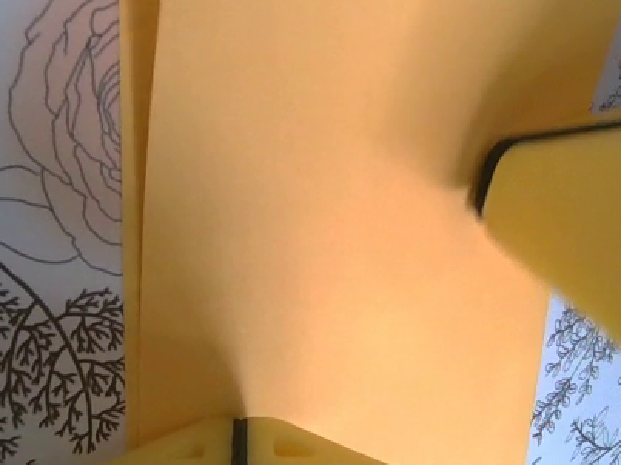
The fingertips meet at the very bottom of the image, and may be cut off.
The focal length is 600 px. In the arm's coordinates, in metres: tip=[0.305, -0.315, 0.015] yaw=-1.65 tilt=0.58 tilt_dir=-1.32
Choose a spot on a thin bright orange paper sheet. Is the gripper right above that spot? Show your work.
Thin bright orange paper sheet: at (373, 13)
Spot straight below the gripper: (234, 441)
Error right in the picture ≈ 0.023 m
Error up in the picture ≈ 0.065 m
Picture right, in the arm's axes = (cos(yaw), sin(yaw)) = (cos(-1.65), sin(-1.65)) = (-0.079, -0.997)
Picture up, in the arm's axes = (-sin(yaw), cos(yaw)) = (0.997, -0.079)
Move = error right · picture right + error up · picture up = 0.023 · (-0.079, -0.997) + 0.065 · (0.997, -0.079) = (0.063, -0.028) m
Target = tip + move = (0.305, -0.315) + (0.063, -0.028) = (0.368, -0.343) m
Distance to move = √(0.063² + (-0.028)²) = 0.069 m
Lined up (within 0.02 m)? 0.069 ≥ 0.02, so no
